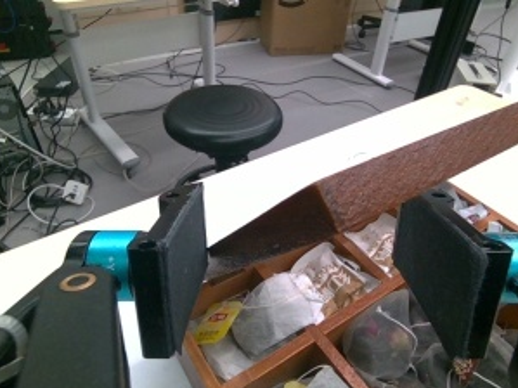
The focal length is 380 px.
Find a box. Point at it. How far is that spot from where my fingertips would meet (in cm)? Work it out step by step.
Where the fingertips would meet: pixel (302, 214), depth ≈ 11.2 cm
Box: pixel (302, 23), depth ≈ 241.6 cm
Ahead = object depth − fingertip depth = 241.6 − 11.2 = 230.4 cm
Right of the fingertips ≈ 20.6 cm
Down from the fingertips ≈ -119.2 cm
Straight-line distance = √(ahead² + right² + down²) = √(230.4² + 20.6² + (-119.2)²) = 260.2 cm
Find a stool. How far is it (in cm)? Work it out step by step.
Position in the image: (224, 118)
Edge pixels: (178, 140), (276, 105)
Apparent size = √((276 − 178)² + (140 − 105)²) = 104 px
Actual size ≈ 28.3 cm
Depth = focal length × actual size / apparent size = 380 × 28.3 / 104 = 103.4 cm
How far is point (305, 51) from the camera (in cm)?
255.1
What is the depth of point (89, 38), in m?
1.444
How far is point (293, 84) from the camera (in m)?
2.198
